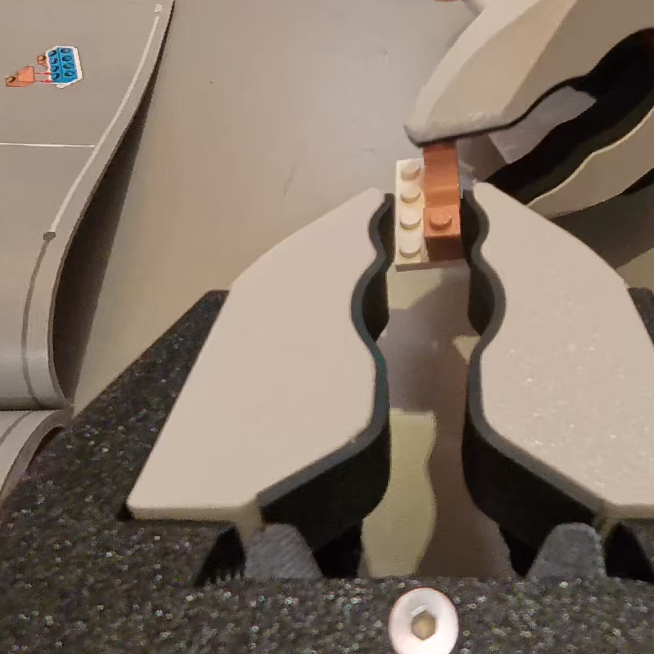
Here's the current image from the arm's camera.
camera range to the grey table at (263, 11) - 25 cm
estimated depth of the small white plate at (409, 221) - 13 cm
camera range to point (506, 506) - 7 cm
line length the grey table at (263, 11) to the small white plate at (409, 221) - 17 cm
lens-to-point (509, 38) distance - 11 cm
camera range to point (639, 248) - 20 cm
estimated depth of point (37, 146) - 21 cm
